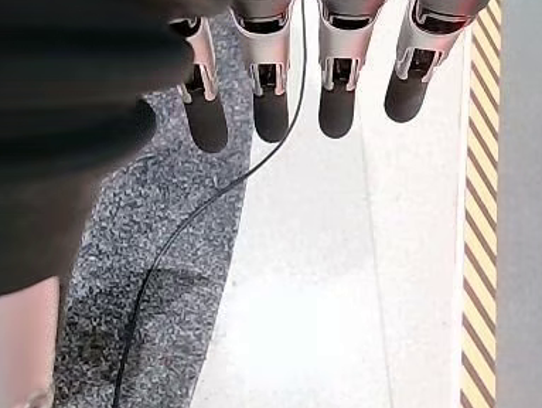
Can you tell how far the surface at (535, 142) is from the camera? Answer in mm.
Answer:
1016 mm
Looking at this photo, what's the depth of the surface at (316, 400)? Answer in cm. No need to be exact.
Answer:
64 cm
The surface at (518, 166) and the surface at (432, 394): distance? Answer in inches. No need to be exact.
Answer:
22 in
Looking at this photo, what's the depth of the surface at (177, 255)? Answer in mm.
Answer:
590 mm
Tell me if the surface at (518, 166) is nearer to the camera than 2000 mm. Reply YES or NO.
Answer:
YES
